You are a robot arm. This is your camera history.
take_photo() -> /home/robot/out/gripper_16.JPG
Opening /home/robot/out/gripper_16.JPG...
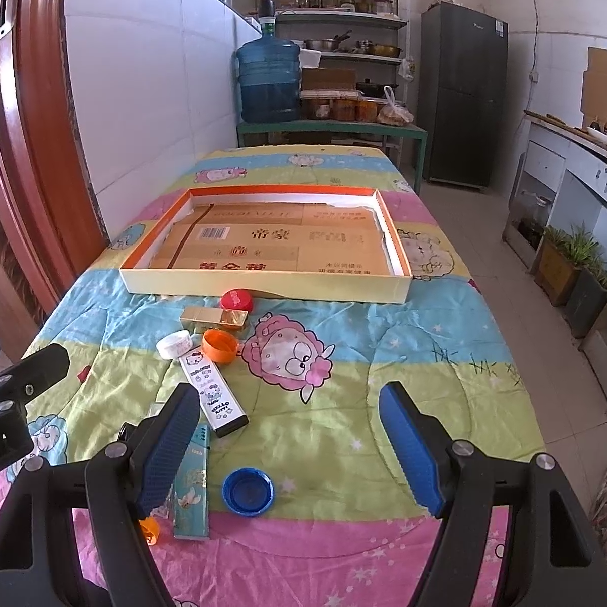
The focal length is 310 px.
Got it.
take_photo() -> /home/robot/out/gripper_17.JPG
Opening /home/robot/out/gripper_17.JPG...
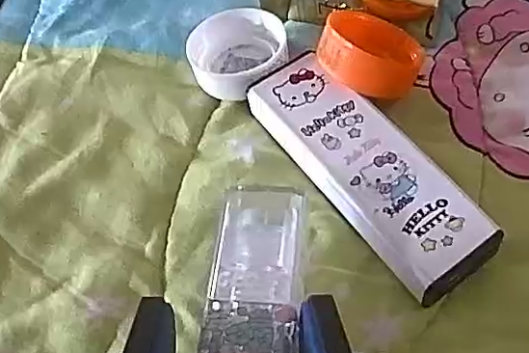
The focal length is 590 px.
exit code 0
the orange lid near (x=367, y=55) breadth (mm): 29
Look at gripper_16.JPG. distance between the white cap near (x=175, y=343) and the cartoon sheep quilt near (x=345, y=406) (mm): 142
